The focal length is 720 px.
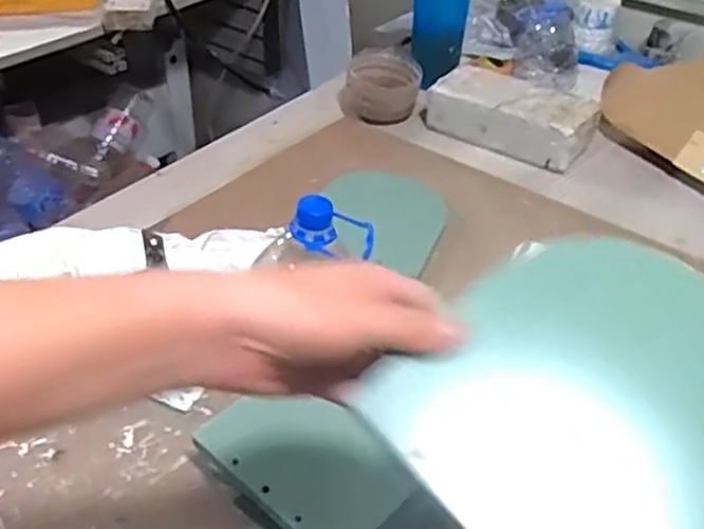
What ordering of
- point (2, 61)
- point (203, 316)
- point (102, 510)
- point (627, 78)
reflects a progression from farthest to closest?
1. point (2, 61)
2. point (627, 78)
3. point (102, 510)
4. point (203, 316)

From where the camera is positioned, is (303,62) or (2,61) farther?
(303,62)

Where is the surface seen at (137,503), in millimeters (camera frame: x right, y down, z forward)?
(-156, 174, 523)

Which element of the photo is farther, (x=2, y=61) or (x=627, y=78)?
(x=2, y=61)

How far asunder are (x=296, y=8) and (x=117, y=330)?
1555mm

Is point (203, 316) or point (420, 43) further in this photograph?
point (420, 43)

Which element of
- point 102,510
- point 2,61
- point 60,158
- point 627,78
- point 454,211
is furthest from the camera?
point 60,158

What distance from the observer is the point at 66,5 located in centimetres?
135.4

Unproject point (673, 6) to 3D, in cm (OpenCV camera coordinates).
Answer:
(53.7, -43.0, 119.8)

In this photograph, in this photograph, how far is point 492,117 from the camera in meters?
0.93

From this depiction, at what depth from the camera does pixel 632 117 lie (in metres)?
1.00

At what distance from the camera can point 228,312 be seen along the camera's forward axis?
29.2 cm

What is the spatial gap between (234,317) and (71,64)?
1.37 metres

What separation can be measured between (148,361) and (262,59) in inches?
62.08

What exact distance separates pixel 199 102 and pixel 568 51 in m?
1.13

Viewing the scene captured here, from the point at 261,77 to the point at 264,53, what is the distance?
2.78 inches

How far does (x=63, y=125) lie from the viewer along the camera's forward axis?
1.72 m

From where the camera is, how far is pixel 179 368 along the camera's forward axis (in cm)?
30.0

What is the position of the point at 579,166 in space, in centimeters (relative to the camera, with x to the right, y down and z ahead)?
(30.1, -12.9, 94.7)

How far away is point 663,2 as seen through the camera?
122.8 centimetres

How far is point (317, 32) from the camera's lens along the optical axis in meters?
1.74

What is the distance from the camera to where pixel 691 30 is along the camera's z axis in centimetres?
118.8

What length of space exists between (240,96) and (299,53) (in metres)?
0.30
